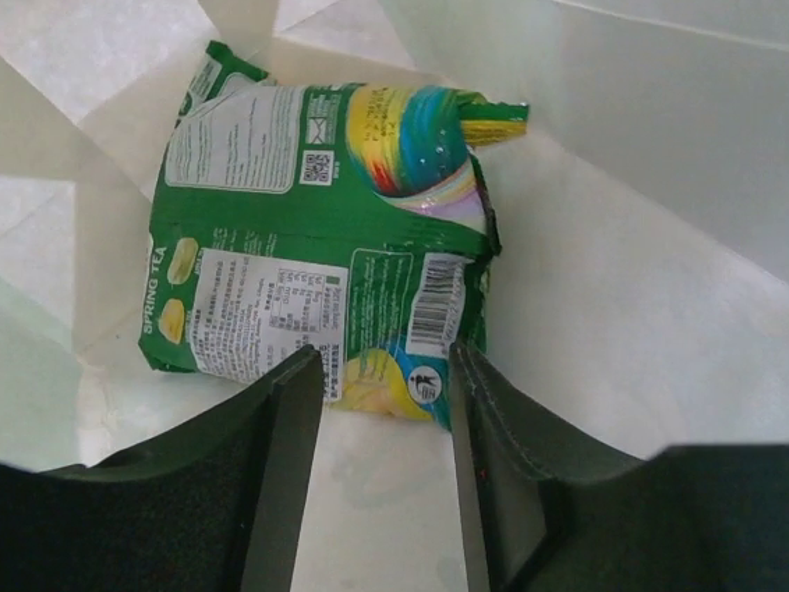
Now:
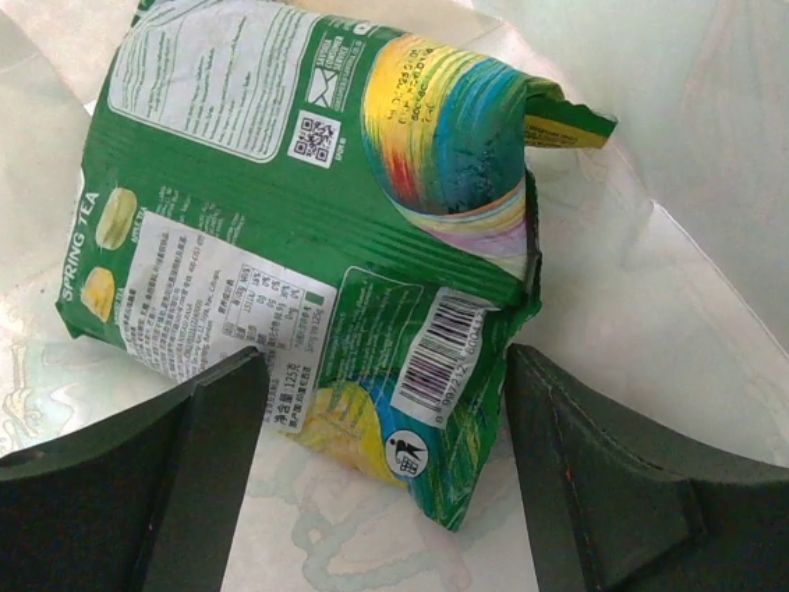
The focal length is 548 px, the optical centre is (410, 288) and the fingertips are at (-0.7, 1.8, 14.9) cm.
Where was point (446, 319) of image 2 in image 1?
[435, 279]
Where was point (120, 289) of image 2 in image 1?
[189, 311]
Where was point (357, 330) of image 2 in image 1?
[369, 302]
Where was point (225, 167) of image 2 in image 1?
[257, 203]
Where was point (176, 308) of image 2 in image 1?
[232, 316]
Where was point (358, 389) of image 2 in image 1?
[379, 351]
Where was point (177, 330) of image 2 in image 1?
[235, 333]
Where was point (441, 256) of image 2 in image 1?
[421, 227]
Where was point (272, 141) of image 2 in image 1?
[287, 176]
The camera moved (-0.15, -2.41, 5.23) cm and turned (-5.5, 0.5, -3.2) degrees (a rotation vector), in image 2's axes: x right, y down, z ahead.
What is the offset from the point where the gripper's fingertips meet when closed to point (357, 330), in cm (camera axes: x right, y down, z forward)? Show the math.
Same point in image 1: (369, 302)
Lens distortion: small
Corrected for the turn = (369, 302) rotated by (5.5, -0.5, 3.2) degrees = (365, 247)
Shift in y = 247 - 330 = -83 px
Pixels from centre = 247 - 288 = -41 px
Depth = (focal length * move down - pixels from centre * move ahead) / shift = (548 * (-2.41) - (-41) * 5.23) / (-83) = (-1320.68 - (-214.43)) / (-83) = -1106.25 / (-83) = 13.3 cm
Right of the camera = (x - centre x) * depth / focal length = (357 - 410) * 13.3 / 548 = -1.3 cm
Down from the camera = (y - centre y) * depth / focal length = (330 - 288) * 13.3 / 548 = 1.0 cm
From the fingertips = (right, down, depth) - fingertips = (-1.3, 1.0, 13.3) - (-0.7, 1.8, 14.9) = (-0.6, -0.8, -1.6) cm
Is that point where the fingertips would close? maybe
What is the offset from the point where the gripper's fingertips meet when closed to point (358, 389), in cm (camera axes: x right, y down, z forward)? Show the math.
Same point in image 1: (379, 351)
Lens distortion: small
Corrected for the turn = (379, 351) rotated by (5.5, -0.5, 3.2) degrees = (372, 296)
Shift in y = 296 - 389 = -93 px
Pixels from centre = 296 - 288 = 8 px
Depth = (focal length * move down - pixels from centre * move ahead) / shift = (548 * (-2.41) - 8 * 5.23) / (-93) = (-1320.68 - 41.84) / (-93) = -1362.52 / (-93) = 14.7 cm
Right of the camera = (x - centre x) * depth / focal length = (358 - 410) * 14.7 / 548 = -1.4 cm
Down from the camera = (y - centre y) * depth / focal length = (389 - 288) * 14.7 / 548 = 2.7 cm
From the fingertips = (right, down, depth) - fingertips = (-1.4, 2.7, 14.7) - (-0.7, 1.8, 14.9) = (-0.7, 0.9, -0.2) cm
Is that point where the fingertips would close? yes
